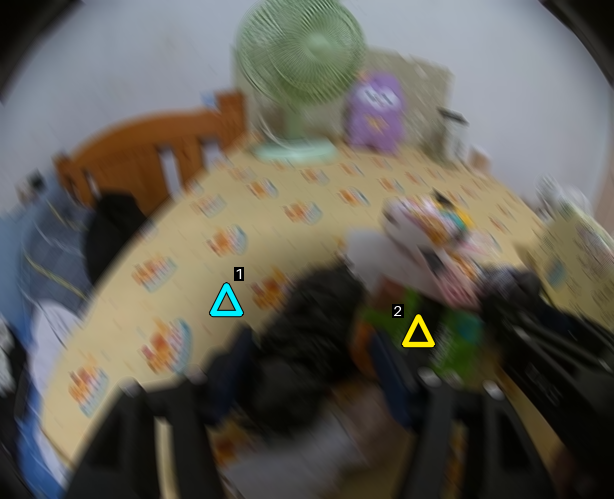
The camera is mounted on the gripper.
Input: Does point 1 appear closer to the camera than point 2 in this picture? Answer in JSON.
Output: {"estimate": false}
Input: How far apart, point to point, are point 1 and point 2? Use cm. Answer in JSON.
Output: {"estimate_cm": 12.7}
